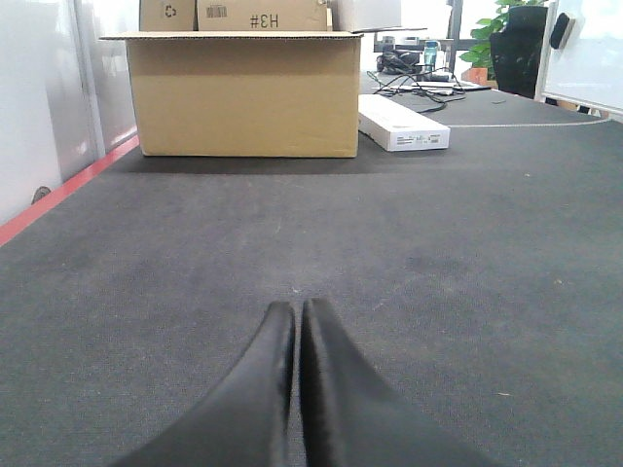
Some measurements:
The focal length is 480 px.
I need to know which is nearer the camera, the point at (117, 413) or the point at (380, 155).
the point at (117, 413)
Distance of the point at (541, 449) from the lens?
31.0 centimeters
Is the point at (184, 157) out past 170 centimeters from the camera? Answer yes or no.
no
